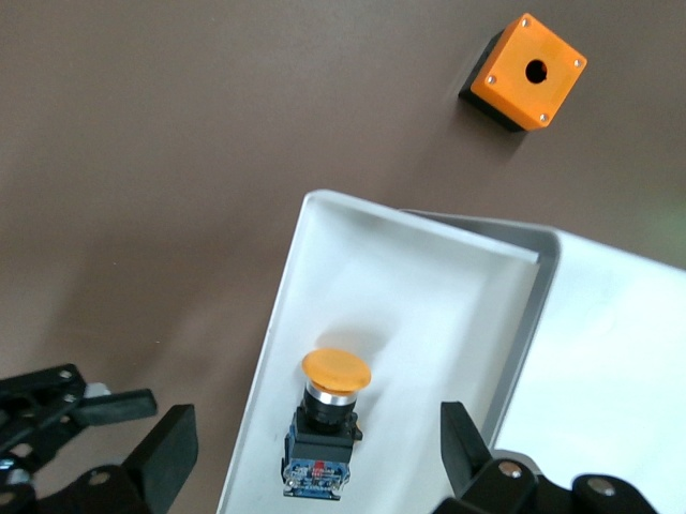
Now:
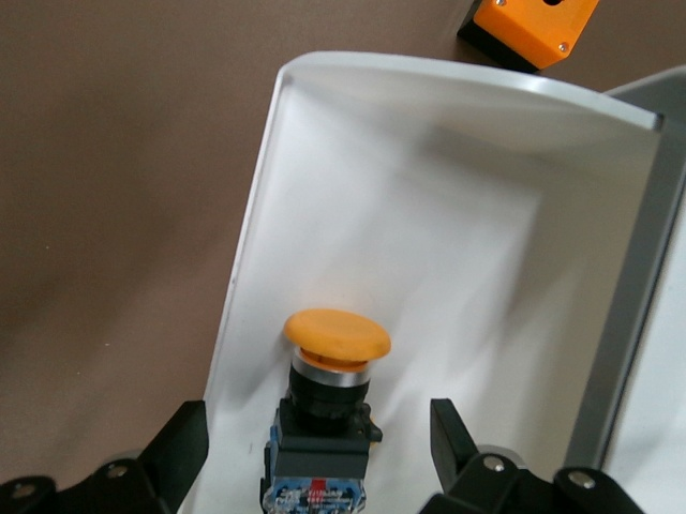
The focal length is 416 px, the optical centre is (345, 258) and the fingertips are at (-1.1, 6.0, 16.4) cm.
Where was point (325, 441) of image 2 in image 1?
[325, 438]
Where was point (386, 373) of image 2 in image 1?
[369, 393]
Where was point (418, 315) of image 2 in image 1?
[394, 355]
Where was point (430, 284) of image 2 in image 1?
[403, 335]
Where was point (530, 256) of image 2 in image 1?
[474, 318]
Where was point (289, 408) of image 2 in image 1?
[303, 414]
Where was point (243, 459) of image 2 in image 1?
[271, 445]
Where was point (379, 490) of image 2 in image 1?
[359, 471]
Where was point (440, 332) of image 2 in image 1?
[409, 367]
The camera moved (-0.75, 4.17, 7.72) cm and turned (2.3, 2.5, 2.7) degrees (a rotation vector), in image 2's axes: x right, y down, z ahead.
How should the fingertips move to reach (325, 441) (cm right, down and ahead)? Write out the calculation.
Same point in image 1: (325, 438)
Lens distortion: small, but the shift is too small to rely on once the turn is undone
Depth by eye ~ 13.6 cm
Right of the camera = (x - centre x) * depth / focal length = (325 - 345) * 13.6 / 416 = -0.7 cm
Down from the camera = (y - centre y) * depth / focal length = (441 - 258) * 13.6 / 416 = 6.0 cm
From the fingertips = (right, down, depth) - fingertips = (-0.7, 6.0, 13.6) - (-1.1, 6.0, 16.4) = (0.4, 0.0, -2.8) cm
Between the fingers? maybe
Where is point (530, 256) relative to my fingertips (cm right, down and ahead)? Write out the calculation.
Same point in image 1: (474, 318)
Lens distortion: small
With the camera's turn undone = (474, 318) rotated by (-2.3, -2.5, -2.7) degrees = (458, 329)
Shift in y = 329 - 256 = 73 px
Pixels from centre = 329 - 258 = 71 px
Depth = (focal length * move down - pixels from centre * move ahead) / shift = (416 * 4.17 - 71 * 7.72) / 73 = (1734.72 - 548.12) / 73 = 1186.6 / 73 = 16.3 cm
Right of the camera = (x - centre x) * depth / focal length = (530 - 345) * 16.3 / 416 = 7.2 cm
Down from the camera = (y - centre y) * depth / focal length = (256 - 258) * 16.3 / 416 = -0.1 cm
From the fingertips = (right, down, depth) - fingertips = (7.2, -0.1, 16.3) - (-1.1, 6.0, 16.4) = (8.3, -6.1, -0.1) cm
Between the fingers? no
